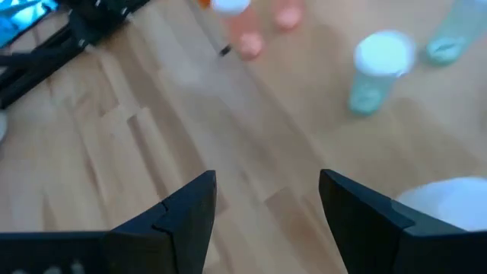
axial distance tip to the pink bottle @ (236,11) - 4 inches
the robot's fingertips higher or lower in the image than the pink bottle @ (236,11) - Lower
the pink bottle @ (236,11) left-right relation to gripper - Left
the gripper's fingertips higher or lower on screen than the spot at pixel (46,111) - Lower
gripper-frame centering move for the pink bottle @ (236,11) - Left: 1 inch; up: 3 inches
